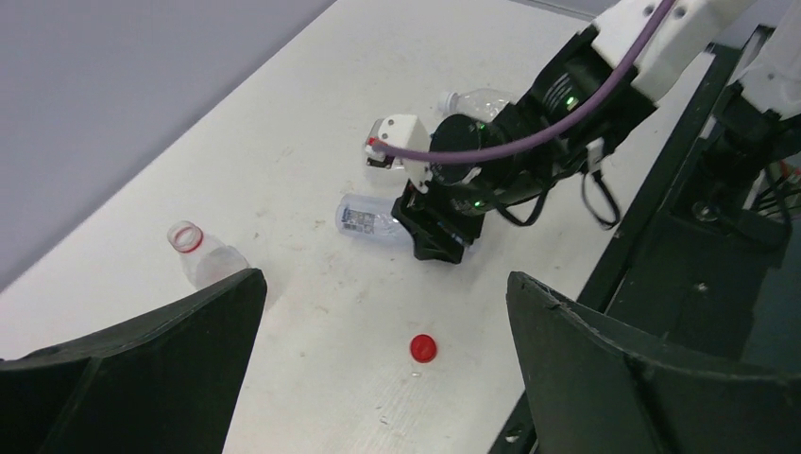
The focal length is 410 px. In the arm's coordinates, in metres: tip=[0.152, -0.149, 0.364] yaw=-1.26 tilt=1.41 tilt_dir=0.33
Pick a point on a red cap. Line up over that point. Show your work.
Red cap: at (424, 345)
Going straight down, the gripper lands at: (434, 404)
Gap right in the image ≈ -0.010 m
Gap up in the image ≈ 0.065 m
Image right, in the arm's axes = (cos(yaw), sin(yaw)) = (cos(-1.26), sin(-1.26)) = (0.306, -0.952)
Image up, in the arm's axes = (-sin(yaw), cos(yaw)) = (0.952, 0.306)
Move = gap right × image right + gap up × image up = -0.010 × (0.306, -0.952) + 0.065 × (0.952, 0.306) = (0.059, 0.029) m
Goal = tip + move = (0.152, -0.149) + (0.059, 0.029) = (0.211, -0.120) m
Length of the move = √(0.059² + 0.029²) = 0.066 m
Lined up already (within 0.02 m)? 0.066 ≥ 0.02, so no
